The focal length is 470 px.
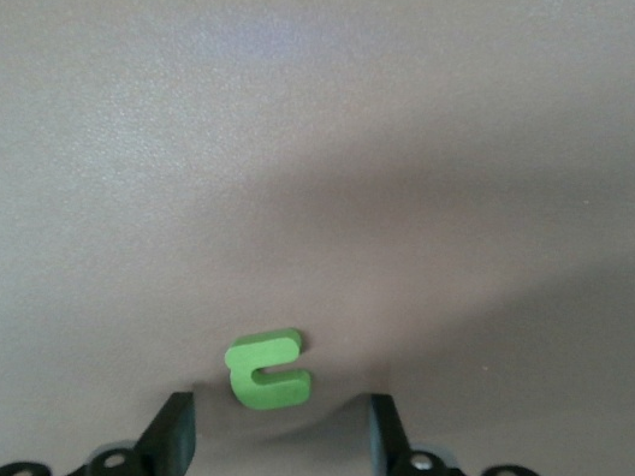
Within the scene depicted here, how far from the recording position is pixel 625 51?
13.3 centimetres

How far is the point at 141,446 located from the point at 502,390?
0.112 meters

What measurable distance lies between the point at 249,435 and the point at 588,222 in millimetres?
131

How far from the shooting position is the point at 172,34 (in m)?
0.140

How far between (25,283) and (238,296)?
7.3cm

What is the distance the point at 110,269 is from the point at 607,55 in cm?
16.5

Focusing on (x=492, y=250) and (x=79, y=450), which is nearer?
(x=492, y=250)

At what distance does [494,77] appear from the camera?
136 millimetres

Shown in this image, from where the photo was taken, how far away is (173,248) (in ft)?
0.493

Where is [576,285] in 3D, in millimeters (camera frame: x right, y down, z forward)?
(81, 15, 145)

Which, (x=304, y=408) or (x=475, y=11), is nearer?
(x=475, y=11)

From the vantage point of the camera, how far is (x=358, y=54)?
13.7 cm

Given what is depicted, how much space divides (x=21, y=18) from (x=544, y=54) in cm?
15.6

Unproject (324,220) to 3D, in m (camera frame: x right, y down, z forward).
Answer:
(0.002, -0.005, 0.146)

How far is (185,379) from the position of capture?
15.8 centimetres

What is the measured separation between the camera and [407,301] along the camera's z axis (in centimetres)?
14.9

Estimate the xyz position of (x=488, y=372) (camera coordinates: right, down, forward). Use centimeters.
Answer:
(5.6, 4.4, 15.1)

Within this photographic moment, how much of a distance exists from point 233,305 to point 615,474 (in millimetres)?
141

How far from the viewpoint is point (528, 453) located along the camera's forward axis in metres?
0.155

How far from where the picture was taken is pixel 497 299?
0.482 ft
